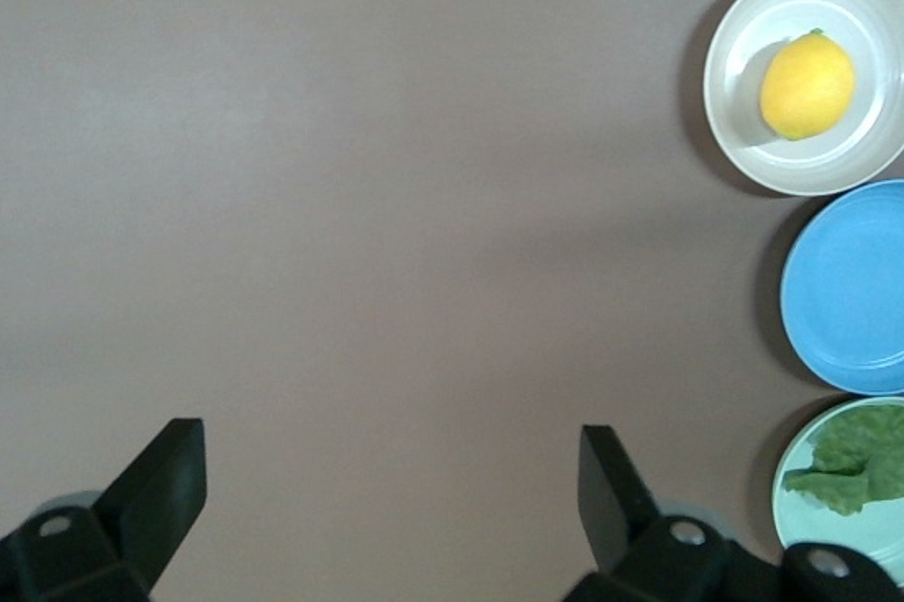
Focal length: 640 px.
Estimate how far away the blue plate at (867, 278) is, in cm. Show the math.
Actual span ≈ 19.0 cm
Opposite edges: (867, 186), (867, 392)
Span in pixels = 392 - 186 = 206 px
Depth = focal length · actual span / span in pixels = 640 · 19.0 / 206 = 59.0 cm
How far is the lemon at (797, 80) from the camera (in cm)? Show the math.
Actual span ≈ 6.8 cm
Opposite edges: (771, 61), (842, 114)
Span in pixels = √((842 - 771)² + (114 - 61)²) = 89 px
Depth = focal length · actual span / span in pixels = 640 · 6.8 / 89 = 48.9 cm
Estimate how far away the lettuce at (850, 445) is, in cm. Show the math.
Actual span ≈ 9.0 cm
Opposite edges: (840, 414), (870, 501)
Span in pixels = √((870 - 840)² + (501 - 414)²) = 92 px
Depth = focal length · actual span / span in pixels = 640 · 9.0 / 92 = 62.6 cm
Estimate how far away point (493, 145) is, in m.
0.554
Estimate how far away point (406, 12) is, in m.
0.536
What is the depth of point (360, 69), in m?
0.541
